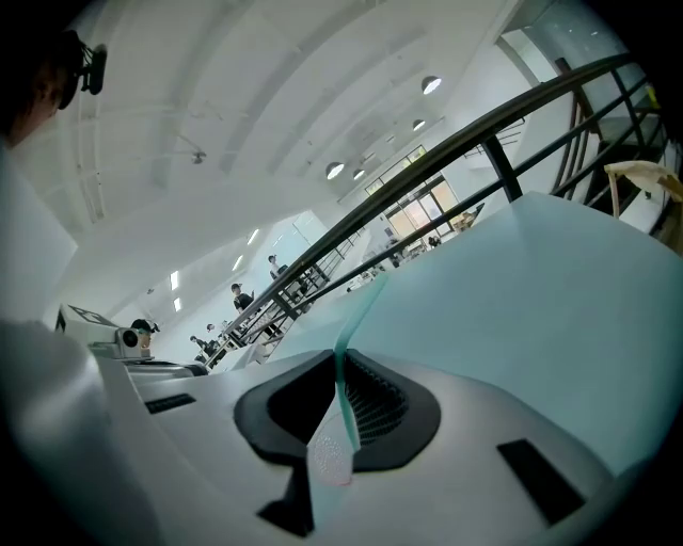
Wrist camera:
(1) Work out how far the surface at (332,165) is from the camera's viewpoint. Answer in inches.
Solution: I'd estimate 141.4 in.
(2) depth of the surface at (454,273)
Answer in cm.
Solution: The depth is 37.4 cm.
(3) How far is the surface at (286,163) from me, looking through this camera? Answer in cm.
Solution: Looks like 426.2 cm.
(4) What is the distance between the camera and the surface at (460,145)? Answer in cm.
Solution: The camera is 39.6 cm from the surface at (460,145).
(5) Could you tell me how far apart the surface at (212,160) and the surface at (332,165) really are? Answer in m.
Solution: roughly 2.732 m
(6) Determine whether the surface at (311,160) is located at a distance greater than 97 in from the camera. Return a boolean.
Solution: true
